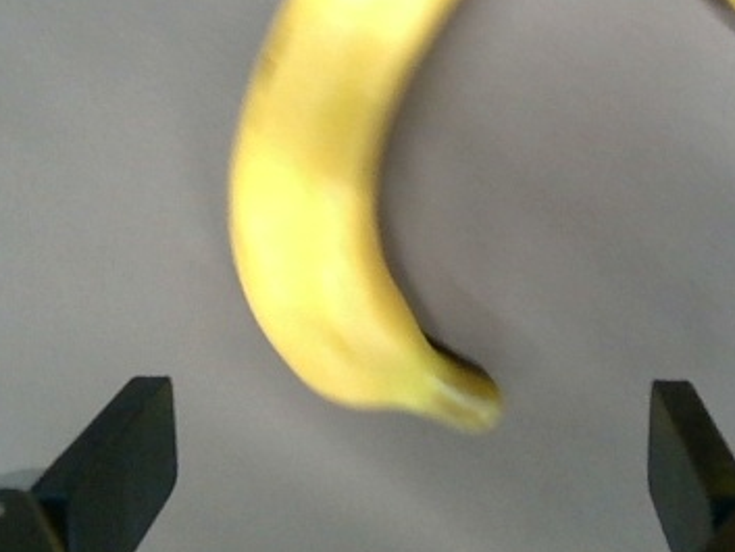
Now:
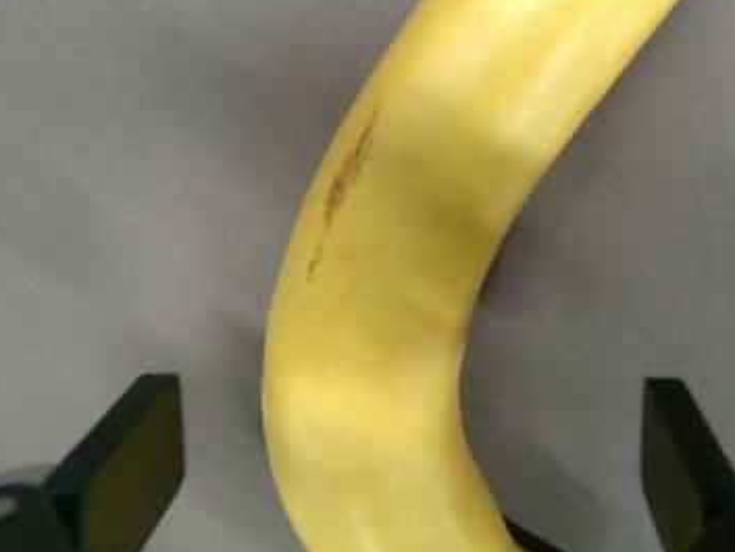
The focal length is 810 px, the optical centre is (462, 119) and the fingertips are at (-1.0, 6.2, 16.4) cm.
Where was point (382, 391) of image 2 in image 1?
[312, 209]
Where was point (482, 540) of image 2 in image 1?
[398, 335]
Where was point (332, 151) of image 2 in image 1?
[265, 45]
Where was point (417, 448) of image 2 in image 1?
[337, 251]
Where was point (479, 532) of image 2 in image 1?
[396, 329]
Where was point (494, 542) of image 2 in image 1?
[409, 338]
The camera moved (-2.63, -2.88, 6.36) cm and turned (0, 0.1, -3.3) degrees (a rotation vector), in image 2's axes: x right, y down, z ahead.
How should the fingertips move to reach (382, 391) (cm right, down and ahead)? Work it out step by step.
Same point in image 1: (312, 209)
Lens distortion: small
Corrected for the turn = (312, 209) rotated by (0, -0.1, 3.3) degrees = (306, 200)
Disparity in y = 200 - 391 = -191 px
Pixels from centre = 200 - 119 = 81 px
Depth = (focal length * move down - pixels from centre * move ahead) / disparity = (810 * (-2.88) - 81 * 6.36) / (-191) = (-2332.8 - 515.16) / (-191) = -2847.96 / (-191) = 14.9 cm
Right of the camera = (x - centre x) * depth / focal length = (382 - 462) * 14.9 / 810 = -1.5 cm
Down from the camera = (y - centre y) * depth / focal length = (391 - 119) * 14.9 / 810 = 5.0 cm
Offset = (right, down, depth) - fingertips = (-1.5, 5.0, 14.9) - (-1.0, 6.2, 16.4) = (-0.5, -1.2, -1.5) cm
Between the fingers? maybe
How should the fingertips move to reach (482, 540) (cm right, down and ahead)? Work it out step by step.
Same point in image 1: (398, 335)
Lens distortion: small
Corrected for the turn = (398, 335) rotated by (0, -0.1, 3.3) degrees = (384, 331)
Disparity in y = 331 - 540 = -209 px
Pixels from centre = 331 - 119 = 212 px
Depth = (focal length * move down - pixels from centre * move ahead) / disparity = (810 * (-2.88) - 212 * 6.36) / (-209) = (-2332.8 - 1348.32) / (-209) = -3681.12 / (-209) = 17.6 cm
Right of the camera = (x - centre x) * depth / focal length = (482 - 462) * 17.6 / 810 = 0.4 cm
Down from the camera = (y - centre y) * depth / focal length = (540 - 119) * 17.6 / 810 = 9.1 cm
Offset = (right, down, depth) - fingertips = (0.4, 9.1, 17.6) - (-1.0, 6.2, 16.4) = (1.4, 2.9, 1.2) cm
Between the fingers? no
